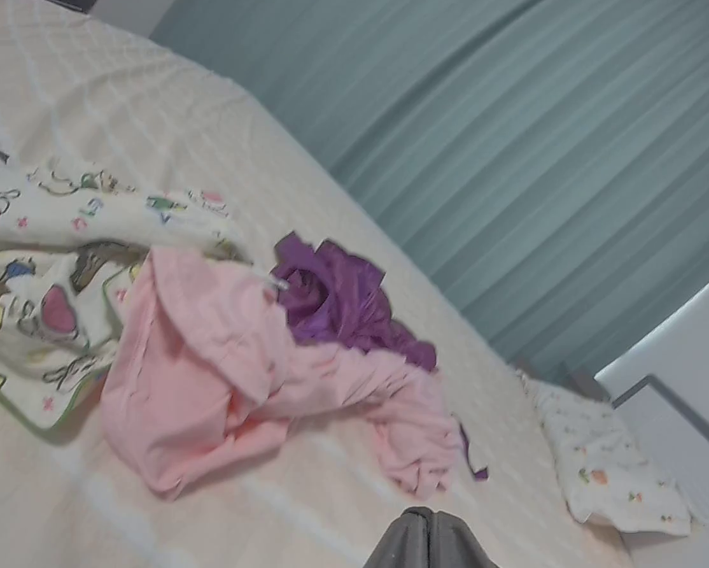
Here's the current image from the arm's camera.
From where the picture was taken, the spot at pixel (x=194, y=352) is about 20 cm away.
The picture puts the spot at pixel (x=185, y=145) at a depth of 52 cm.
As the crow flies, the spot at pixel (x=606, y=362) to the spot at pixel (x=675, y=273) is 58 cm.
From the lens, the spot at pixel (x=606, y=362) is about 131 cm away.
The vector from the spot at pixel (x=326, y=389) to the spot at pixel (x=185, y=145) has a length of 49 cm.
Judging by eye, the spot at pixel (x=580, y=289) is 132 cm from the camera.
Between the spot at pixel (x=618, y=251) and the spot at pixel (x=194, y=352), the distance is 167 cm.
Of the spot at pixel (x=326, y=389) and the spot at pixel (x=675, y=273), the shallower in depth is the spot at pixel (x=326, y=389).
